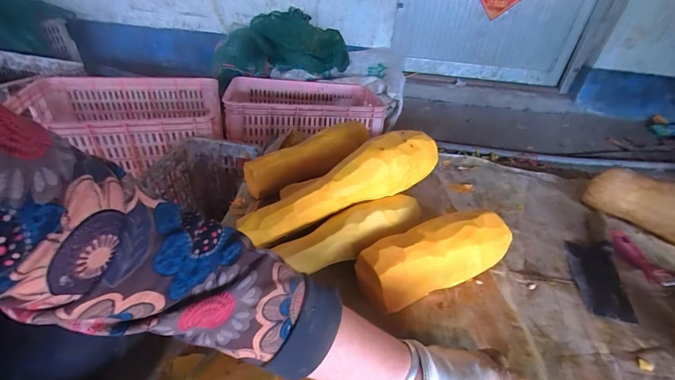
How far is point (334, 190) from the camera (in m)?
0.524
